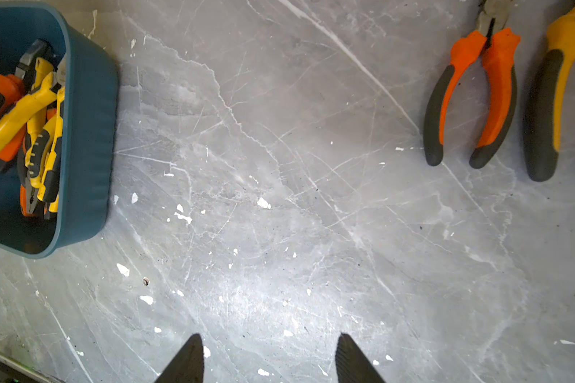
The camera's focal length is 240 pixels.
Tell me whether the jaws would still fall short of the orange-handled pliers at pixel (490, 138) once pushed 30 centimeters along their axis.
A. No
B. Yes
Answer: A
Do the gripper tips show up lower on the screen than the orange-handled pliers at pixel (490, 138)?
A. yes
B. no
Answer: A
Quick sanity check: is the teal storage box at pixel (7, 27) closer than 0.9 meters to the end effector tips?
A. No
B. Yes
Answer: B
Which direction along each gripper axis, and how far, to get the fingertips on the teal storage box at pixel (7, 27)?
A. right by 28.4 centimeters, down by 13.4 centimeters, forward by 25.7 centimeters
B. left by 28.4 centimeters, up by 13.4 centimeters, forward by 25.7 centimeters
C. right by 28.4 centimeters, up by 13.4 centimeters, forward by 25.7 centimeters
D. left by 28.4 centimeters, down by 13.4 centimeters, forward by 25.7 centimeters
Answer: B
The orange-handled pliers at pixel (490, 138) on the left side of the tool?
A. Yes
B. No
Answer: B
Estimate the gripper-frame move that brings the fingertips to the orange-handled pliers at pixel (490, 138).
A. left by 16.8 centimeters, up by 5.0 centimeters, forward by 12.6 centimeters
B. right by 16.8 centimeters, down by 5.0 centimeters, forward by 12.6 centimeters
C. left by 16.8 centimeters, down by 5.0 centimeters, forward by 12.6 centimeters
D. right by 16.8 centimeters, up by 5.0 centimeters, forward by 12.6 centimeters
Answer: D
